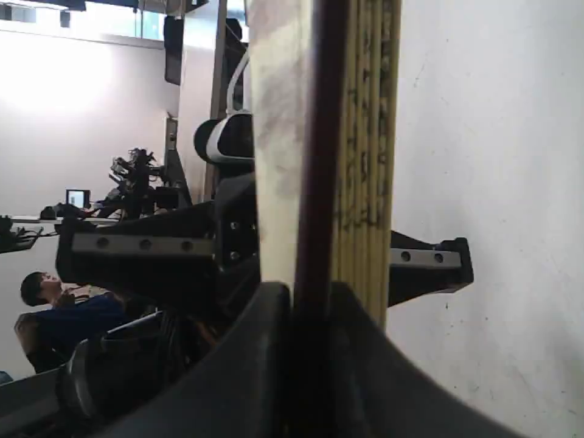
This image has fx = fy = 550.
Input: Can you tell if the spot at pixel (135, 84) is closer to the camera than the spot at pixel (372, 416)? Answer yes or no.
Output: No.
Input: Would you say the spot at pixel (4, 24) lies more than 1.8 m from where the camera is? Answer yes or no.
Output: Yes.
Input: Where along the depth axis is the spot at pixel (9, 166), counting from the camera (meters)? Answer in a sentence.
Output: The camera is separated from the spot at pixel (9, 166) by 3.51 m.
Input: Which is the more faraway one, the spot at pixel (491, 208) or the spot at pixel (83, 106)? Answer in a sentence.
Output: In this photo, of the spot at pixel (491, 208) and the spot at pixel (83, 106), the more distant one is the spot at pixel (83, 106).
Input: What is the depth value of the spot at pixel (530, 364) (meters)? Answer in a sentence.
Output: From the viewpoint of this photo, the spot at pixel (530, 364) is 0.28 m away.
